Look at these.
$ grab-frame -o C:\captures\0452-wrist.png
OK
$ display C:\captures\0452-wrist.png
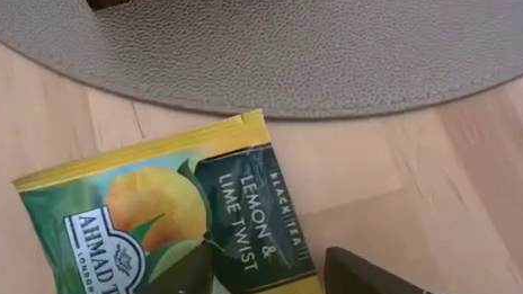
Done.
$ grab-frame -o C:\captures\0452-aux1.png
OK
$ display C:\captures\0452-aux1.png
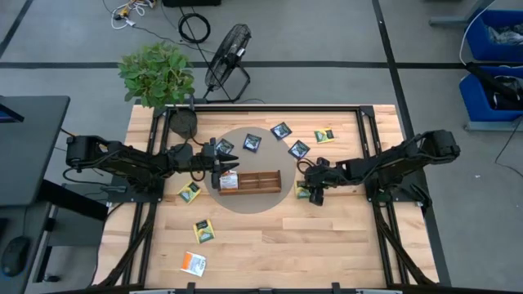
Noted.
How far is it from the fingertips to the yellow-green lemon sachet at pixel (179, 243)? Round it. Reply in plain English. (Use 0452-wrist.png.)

About 1 inch from the yellow-green lemon sachet at pixel (179, 243).

